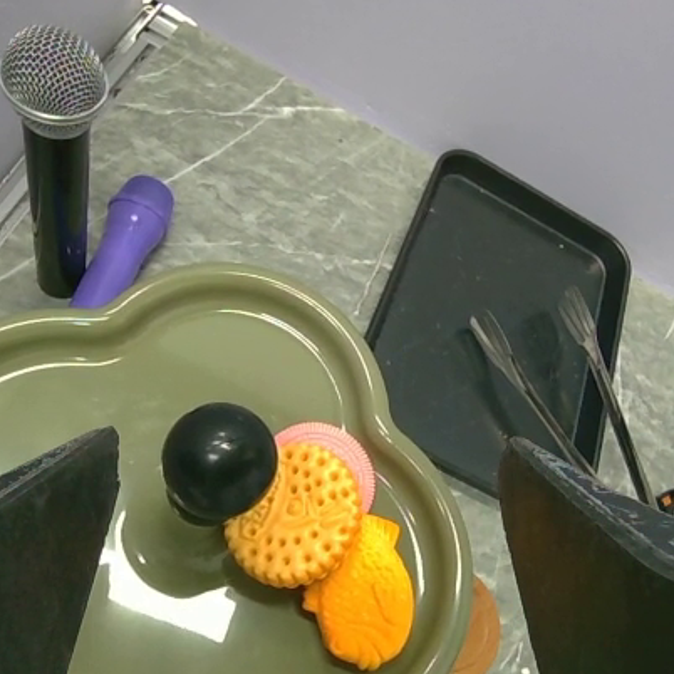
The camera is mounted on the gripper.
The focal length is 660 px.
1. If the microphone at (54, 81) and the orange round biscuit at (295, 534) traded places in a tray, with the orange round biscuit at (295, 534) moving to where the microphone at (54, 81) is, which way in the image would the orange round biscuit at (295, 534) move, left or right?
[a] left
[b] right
a
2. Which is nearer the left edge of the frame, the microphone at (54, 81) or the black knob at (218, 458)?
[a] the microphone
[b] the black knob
a
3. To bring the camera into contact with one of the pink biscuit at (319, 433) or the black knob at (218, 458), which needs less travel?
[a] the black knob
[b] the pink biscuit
a
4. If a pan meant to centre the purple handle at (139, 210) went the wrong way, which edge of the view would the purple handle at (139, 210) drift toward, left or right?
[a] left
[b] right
a
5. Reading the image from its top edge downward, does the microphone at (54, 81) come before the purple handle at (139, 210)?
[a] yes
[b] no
a
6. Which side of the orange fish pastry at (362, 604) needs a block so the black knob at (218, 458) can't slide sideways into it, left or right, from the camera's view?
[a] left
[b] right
a
